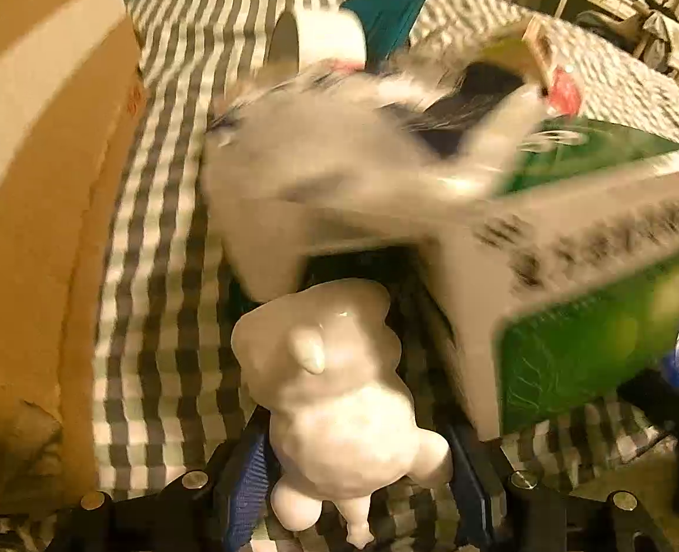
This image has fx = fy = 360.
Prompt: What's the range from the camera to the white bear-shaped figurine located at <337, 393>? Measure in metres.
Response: 0.084 metres.

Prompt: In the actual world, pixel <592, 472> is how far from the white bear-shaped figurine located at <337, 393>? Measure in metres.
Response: 0.140 metres.

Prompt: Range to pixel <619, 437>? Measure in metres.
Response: 0.128 metres.

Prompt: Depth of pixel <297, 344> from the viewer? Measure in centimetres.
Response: 7.9 centimetres.

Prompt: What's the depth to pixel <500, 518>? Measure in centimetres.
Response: 5.7 centimetres.

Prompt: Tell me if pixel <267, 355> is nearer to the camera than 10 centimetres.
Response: Yes.

